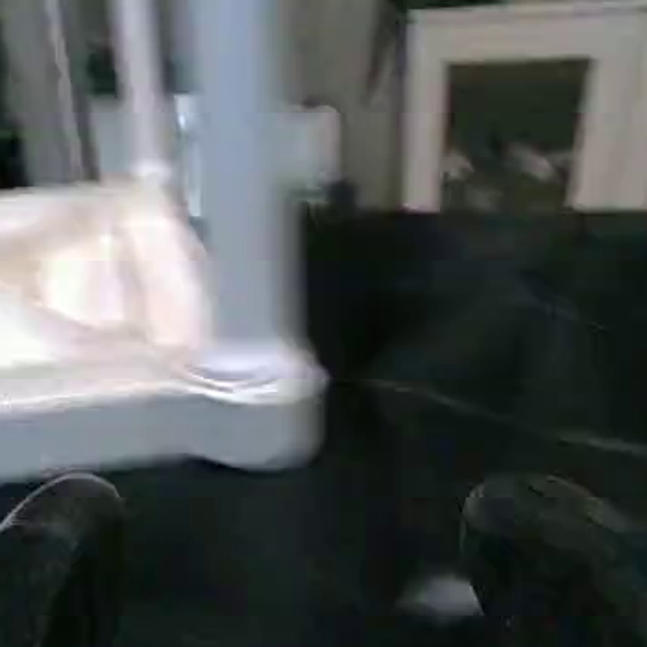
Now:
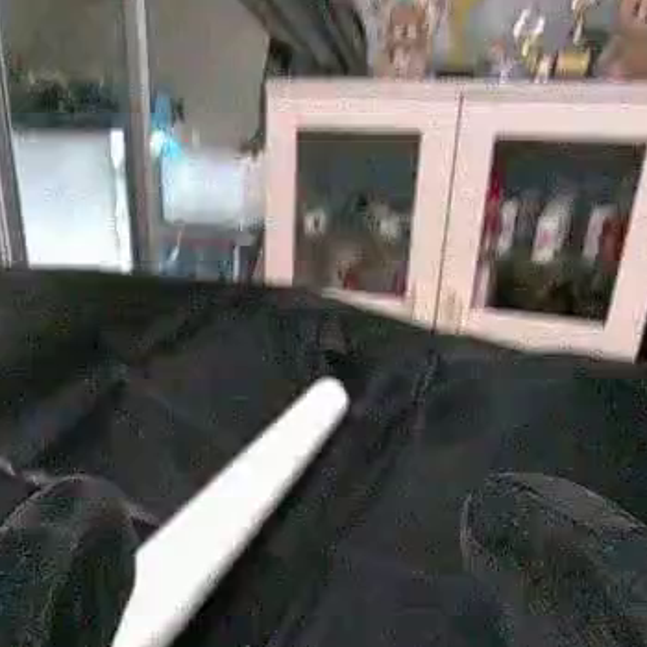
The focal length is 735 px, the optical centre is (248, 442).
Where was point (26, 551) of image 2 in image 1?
on the gripper
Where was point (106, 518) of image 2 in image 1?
on the gripper
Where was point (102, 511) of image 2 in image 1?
on the gripper
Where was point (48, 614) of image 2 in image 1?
on the gripper
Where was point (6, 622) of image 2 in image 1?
on the gripper
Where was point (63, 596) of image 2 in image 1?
on the gripper
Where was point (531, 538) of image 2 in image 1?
on the gripper
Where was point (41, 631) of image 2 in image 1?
on the gripper
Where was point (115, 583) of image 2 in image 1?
on the gripper
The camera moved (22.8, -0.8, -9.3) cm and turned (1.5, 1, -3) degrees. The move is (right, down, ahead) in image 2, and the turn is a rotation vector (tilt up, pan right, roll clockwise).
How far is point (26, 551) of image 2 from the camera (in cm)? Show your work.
Same point in image 1: it moves with the camera, so can't triangulate
Depth ≈ 7.7 cm
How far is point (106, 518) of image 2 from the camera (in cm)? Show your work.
Same point in image 1: it moves with the camera, so can't triangulate
Depth ≈ 8.8 cm
